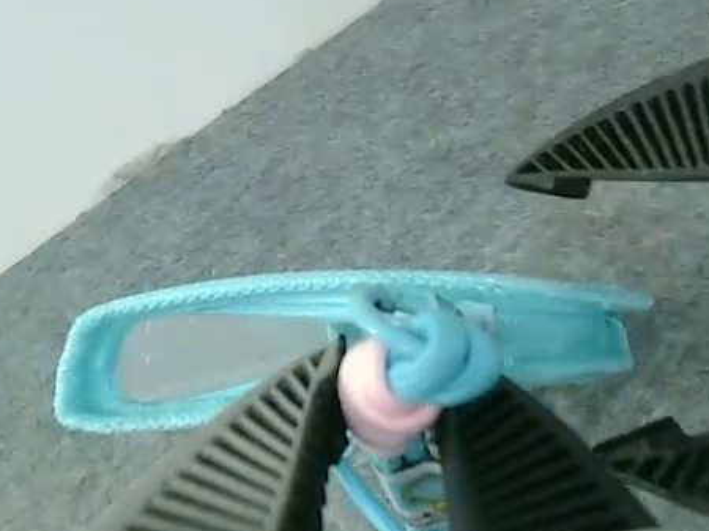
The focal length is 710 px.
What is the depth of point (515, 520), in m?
0.08
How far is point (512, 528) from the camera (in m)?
0.08
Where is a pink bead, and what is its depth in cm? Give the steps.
Pixel: (385, 423)
Edge pixels: (341, 360), (410, 437)
Size in the image = √((410 - 341)² + (437 - 360)²) = 103 px
Actual size ≈ 1.6 cm
Distance = focal length × actual size / size in the image = 710 × 1.6 / 103 = 11.0 cm
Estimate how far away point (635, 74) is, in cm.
37.2
